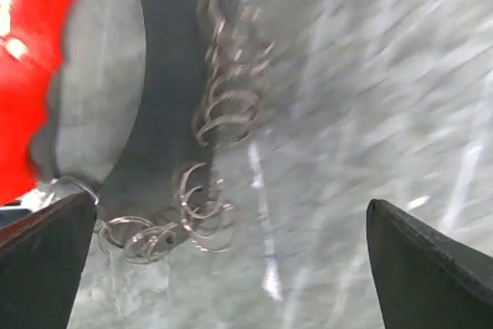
(1) Can you tell me which way the gripper should slide sideways to avoid the red curved clip?
1. left
2. right
Solution: 2
(2) Say the robot moves its gripper 7 centimeters forward in the direction it's pointing. Would the fingertips end up short of where they'd be level with the red curved clip?
1. Yes
2. No
Solution: 2
